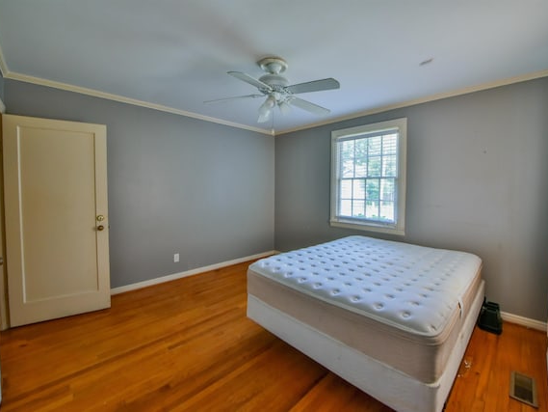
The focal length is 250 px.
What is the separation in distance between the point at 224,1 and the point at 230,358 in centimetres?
256

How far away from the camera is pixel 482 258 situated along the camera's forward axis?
2.73 m

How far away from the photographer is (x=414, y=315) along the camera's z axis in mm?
1421

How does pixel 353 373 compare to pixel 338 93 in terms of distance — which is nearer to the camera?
pixel 353 373

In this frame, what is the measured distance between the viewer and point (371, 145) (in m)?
3.64

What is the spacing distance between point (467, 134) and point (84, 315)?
4.71 meters

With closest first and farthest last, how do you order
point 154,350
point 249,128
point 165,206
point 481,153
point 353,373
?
point 353,373 < point 154,350 < point 481,153 < point 165,206 < point 249,128

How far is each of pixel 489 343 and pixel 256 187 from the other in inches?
149

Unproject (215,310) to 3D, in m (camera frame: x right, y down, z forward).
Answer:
(-0.66, 1.18, 2.88)

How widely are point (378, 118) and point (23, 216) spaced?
14.1 feet

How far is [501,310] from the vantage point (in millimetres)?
2626

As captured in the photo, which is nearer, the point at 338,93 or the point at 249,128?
the point at 338,93

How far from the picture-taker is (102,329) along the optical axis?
2.53 meters

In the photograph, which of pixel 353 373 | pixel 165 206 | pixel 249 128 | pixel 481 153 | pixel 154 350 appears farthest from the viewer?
pixel 249 128

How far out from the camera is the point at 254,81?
2016mm

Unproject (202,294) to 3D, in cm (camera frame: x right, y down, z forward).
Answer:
(-92, 115, 328)

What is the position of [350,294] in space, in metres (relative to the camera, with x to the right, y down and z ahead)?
(0.53, 0.61, 1.72)

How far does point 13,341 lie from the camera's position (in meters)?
2.35

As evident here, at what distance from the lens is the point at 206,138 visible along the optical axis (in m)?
4.05

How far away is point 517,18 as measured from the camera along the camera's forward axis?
164cm

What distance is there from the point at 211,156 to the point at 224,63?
199 centimetres

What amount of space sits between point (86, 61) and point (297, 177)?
3.27m

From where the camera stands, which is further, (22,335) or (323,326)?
(22,335)
